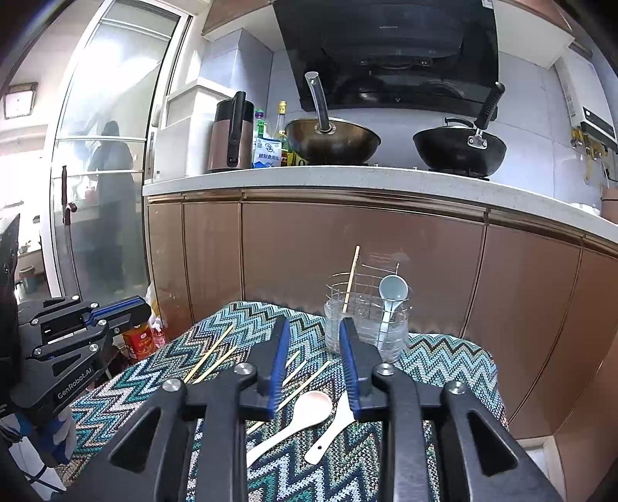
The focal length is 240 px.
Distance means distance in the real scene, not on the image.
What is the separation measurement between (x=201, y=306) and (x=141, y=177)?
2.430 ft

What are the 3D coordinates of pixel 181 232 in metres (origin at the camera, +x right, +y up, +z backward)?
(-0.446, 0.102, -0.705)

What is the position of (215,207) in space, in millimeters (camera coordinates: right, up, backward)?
(-278, 157, -618)

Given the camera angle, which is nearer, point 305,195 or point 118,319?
point 118,319

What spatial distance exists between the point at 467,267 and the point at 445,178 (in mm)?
183

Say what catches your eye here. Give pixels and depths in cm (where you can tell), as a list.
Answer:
- blue-grey spoon (392, 297): 37.9 cm
- clear utensil holder (365, 328)
- zigzag cloth (444, 367): 34.2 cm

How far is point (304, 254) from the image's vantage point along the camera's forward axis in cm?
54.3

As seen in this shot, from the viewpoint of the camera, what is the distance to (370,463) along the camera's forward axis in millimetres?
193

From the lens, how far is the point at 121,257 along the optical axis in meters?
0.882

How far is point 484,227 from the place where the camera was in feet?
1.241

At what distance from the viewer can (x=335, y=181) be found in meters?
0.467

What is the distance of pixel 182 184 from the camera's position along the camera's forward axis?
0.646m

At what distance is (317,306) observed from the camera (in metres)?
0.564

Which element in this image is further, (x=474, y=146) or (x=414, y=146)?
(x=414, y=146)

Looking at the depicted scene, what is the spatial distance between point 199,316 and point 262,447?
0.664m

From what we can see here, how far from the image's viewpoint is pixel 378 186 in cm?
43.7

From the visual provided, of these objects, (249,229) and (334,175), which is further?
(249,229)

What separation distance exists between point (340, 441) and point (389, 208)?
0.408 meters
